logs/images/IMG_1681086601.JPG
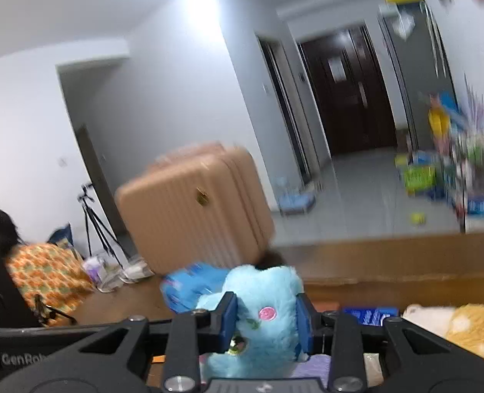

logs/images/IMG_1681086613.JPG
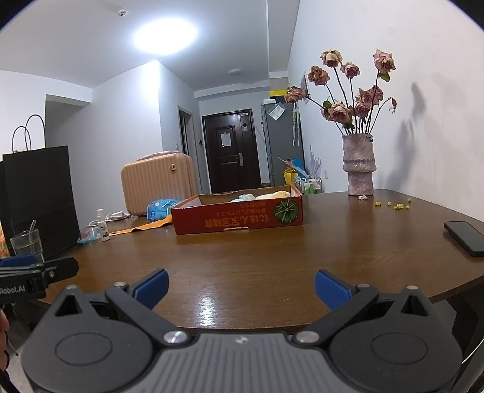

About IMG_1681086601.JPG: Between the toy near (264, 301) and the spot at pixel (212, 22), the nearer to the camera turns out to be the toy near (264, 301).
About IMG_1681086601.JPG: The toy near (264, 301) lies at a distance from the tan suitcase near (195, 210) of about 38.5 centimeters.
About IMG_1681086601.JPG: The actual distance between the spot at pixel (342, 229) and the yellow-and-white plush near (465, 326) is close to 215.4 centimeters.
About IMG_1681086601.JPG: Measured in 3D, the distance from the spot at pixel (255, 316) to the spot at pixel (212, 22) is 302.2 centimeters.
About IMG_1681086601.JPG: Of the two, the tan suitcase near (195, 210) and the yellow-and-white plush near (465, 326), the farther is the tan suitcase.
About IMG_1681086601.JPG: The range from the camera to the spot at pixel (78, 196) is 246.9 centimeters.
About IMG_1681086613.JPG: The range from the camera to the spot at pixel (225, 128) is 489.2 centimeters.
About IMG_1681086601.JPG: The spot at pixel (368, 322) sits 28.0 centimeters from the camera.
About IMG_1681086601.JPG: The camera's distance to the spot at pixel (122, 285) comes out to 70.2 centimeters.
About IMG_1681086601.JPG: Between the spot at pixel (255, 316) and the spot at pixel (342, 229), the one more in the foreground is the spot at pixel (255, 316).
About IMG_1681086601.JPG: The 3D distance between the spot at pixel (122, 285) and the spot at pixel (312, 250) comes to 50.7 centimeters.
